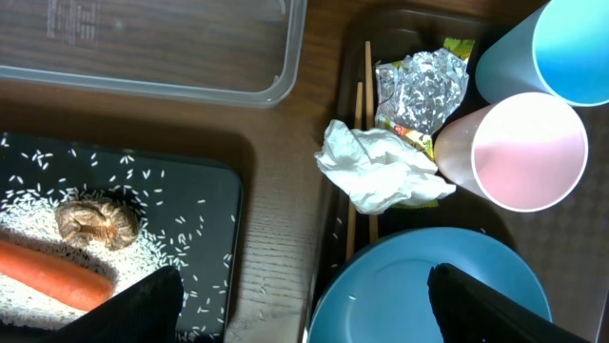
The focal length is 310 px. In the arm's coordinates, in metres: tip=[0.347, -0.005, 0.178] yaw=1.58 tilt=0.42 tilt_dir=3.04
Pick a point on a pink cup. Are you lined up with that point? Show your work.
Pink cup: pixel (510, 151)
Going straight down, the gripper lands at: (296, 200)
Error right in the picture ≈ 0.169 m
Error up in the picture ≈ 0.044 m
Picture right, in the arm's axes = (cos(yaw), sin(yaw)) = (cos(1.58), sin(1.58)) = (-0.009, 1.000)
Picture up, in the arm's axes = (-sin(yaw), cos(yaw)) = (-1.000, -0.009)
Move = error right · picture right + error up · picture up = 0.169 · (-0.009, 1.000) + 0.044 · (-1.000, -0.009) = (-0.046, 0.169) m
Goal = tip + move = (0.347, -0.005) + (-0.046, 0.169) = (0.301, 0.164) m
Length of the move = √((-0.046)² + 0.169²) = 0.175 m
Lined up (within 0.02 m)? 0.175 ≥ 0.02, so no
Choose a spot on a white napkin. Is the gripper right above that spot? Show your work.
White napkin: pixel (379, 170)
Going straight down, the gripper lands at: (296, 200)
Error right in the picture ≈ 0.065 m
Error up in the picture ≈ 0.029 m
Picture right, in the arm's axes = (cos(yaw), sin(yaw)) = (cos(1.58), sin(1.58)) = (-0.009, 1.000)
Picture up, in the arm's axes = (-sin(yaw), cos(yaw)) = (-1.000, -0.009)
Move = error right · picture right + error up · picture up = 0.065 · (-0.009, 1.000) + 0.029 · (-1.000, -0.009) = (-0.030, 0.065) m
Goal = tip + move = (0.347, -0.005) + (-0.030, 0.065) = (0.317, 0.060) m
Length of the move = √((-0.030)² + 0.065²) = 0.072 m
Lined up (within 0.02 m)? 0.072 ≥ 0.02, so no
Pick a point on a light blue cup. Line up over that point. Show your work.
Light blue cup: pixel (548, 58)
Going straight down, the gripper lands at: (296, 200)
Error right in the picture ≈ 0.206 m
Error up in the picture ≈ 0.121 m
Picture right, in the arm's axes = (cos(yaw), sin(yaw)) = (cos(1.58), sin(1.58)) = (-0.009, 1.000)
Picture up, in the arm's axes = (-sin(yaw), cos(yaw)) = (-1.000, -0.009)
Move = error right · picture right + error up · picture up = 0.206 · (-0.009, 1.000) + 0.121 · (-1.000, -0.009) = (-0.123, 0.205) m
Goal = tip + move = (0.347, -0.005) + (-0.123, 0.205) = (0.224, 0.200) m
Length of the move = √((-0.123)² + 0.205²) = 0.239 m
Lined up to begin with (within 0.02 m)? 0.239 ≥ 0.02, so no
